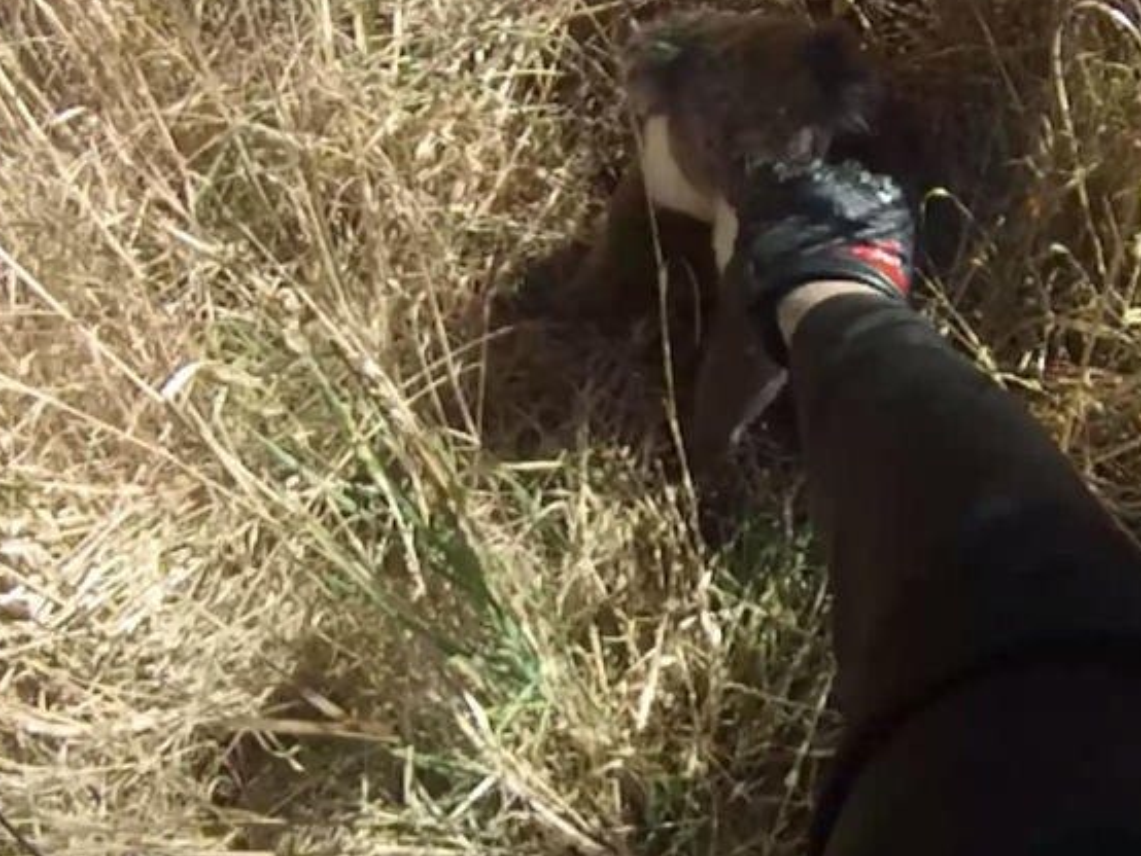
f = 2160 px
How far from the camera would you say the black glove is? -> 4.6 feet
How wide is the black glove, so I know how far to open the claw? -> 0.4 feet
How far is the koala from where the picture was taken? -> 4.8 feet
